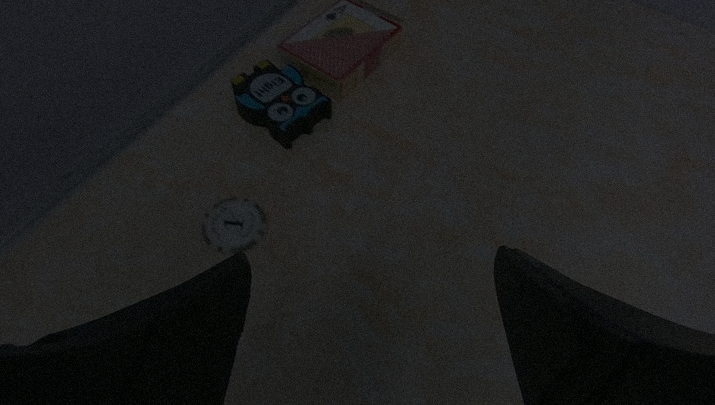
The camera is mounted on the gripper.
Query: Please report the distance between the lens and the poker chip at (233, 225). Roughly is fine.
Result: 0.27 m from the camera.
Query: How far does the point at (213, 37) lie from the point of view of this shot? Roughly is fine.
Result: Approximately 0.40 m.
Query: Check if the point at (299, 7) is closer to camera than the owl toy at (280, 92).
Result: No.
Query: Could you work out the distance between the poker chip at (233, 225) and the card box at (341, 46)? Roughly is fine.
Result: About 0.17 m, straight-line.
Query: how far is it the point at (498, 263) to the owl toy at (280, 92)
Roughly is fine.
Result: That's roughly 0.22 m.
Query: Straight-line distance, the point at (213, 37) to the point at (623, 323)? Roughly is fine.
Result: Straight line: 0.42 m.
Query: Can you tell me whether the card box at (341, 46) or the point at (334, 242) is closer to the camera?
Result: I'd say the point at (334, 242).
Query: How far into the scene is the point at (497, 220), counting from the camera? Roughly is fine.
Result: The depth is 0.29 m.
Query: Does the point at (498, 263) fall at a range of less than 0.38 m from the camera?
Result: Yes.
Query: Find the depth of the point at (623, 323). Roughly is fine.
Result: Depth: 0.08 m.
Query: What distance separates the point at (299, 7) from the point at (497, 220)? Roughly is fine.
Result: Around 0.27 m, point to point.
